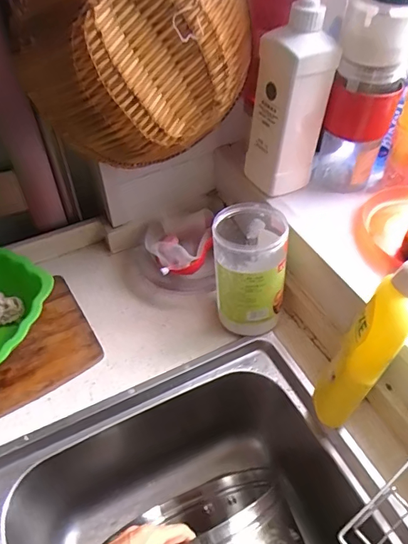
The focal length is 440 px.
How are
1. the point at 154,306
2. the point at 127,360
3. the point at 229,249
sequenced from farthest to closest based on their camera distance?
1. the point at 154,306
2. the point at 127,360
3. the point at 229,249

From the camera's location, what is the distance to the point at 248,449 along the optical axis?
70.8 cm

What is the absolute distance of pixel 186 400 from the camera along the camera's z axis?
611mm

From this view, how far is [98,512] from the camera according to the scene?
68.1cm

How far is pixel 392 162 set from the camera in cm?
66.1

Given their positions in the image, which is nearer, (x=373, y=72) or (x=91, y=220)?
(x=373, y=72)

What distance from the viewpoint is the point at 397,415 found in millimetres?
533

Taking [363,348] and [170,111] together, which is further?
[170,111]

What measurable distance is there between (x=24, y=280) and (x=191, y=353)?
0.893ft

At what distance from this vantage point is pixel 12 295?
2.185 feet

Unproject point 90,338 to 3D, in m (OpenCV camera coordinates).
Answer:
(-0.169, 0.100, 0.650)

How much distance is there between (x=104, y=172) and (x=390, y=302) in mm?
465

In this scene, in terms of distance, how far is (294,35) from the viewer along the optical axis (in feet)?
1.745

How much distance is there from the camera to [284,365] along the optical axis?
2.045 feet

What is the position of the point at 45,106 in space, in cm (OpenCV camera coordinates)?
(-19.0, -19.8, 54.1)

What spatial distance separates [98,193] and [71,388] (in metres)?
0.299

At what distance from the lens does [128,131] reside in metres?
0.554

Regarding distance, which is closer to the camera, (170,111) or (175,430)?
(170,111)

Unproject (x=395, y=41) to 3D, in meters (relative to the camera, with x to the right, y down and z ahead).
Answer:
(0.225, -0.270, 0.521)

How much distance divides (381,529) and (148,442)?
0.350 meters

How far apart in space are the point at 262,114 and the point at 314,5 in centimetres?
14.1

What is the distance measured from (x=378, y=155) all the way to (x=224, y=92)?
277 mm

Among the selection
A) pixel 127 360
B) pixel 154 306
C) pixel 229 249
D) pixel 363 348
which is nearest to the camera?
pixel 363 348
